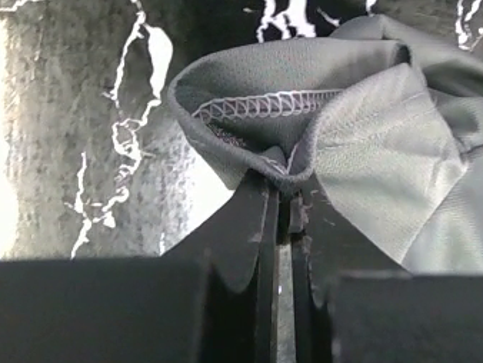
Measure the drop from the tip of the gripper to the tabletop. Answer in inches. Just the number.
3.5
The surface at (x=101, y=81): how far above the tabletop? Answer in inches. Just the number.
0.0
